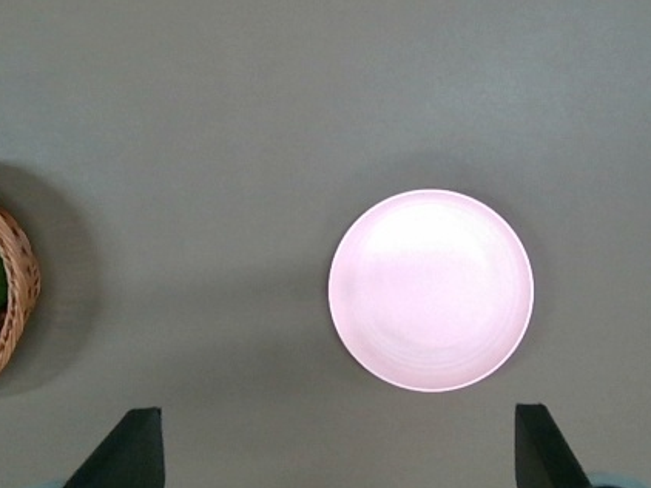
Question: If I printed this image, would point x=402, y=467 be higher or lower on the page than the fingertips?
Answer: lower

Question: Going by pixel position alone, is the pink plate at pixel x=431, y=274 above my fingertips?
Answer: yes

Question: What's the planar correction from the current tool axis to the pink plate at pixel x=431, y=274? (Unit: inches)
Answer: 2.6 inches to the right, 2.5 inches down

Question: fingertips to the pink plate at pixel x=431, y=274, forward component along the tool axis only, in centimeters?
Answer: 41.5 centimeters

